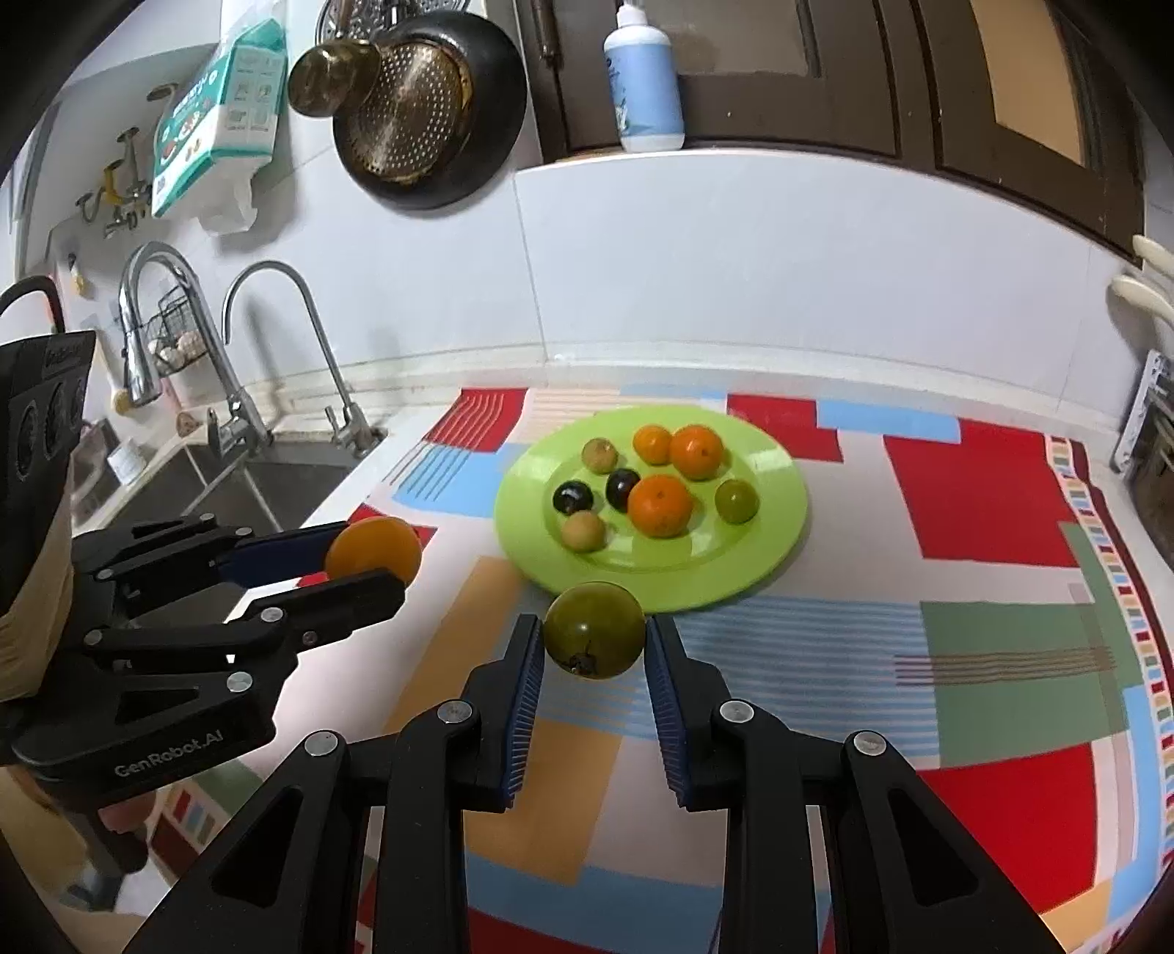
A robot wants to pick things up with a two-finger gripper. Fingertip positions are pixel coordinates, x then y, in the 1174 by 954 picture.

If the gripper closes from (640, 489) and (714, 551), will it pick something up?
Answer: No

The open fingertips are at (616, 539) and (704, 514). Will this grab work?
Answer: Yes

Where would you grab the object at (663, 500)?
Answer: [[618, 521], [705, 528]]

